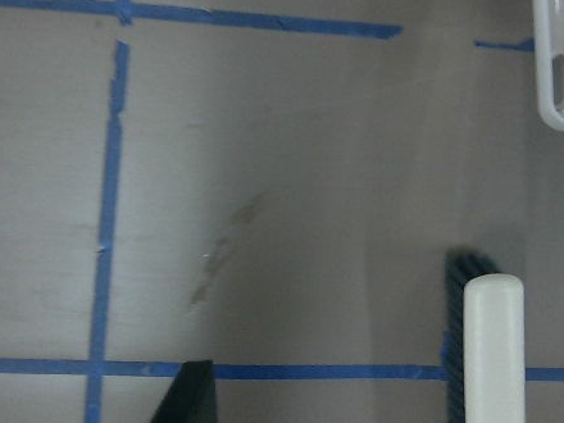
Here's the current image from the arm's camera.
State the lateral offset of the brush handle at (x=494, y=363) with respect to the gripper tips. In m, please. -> Right by 0.079 m.
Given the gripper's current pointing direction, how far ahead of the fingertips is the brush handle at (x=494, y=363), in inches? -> 8.0 in.
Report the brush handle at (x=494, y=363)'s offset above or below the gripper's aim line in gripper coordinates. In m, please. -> Down by 0.093 m.
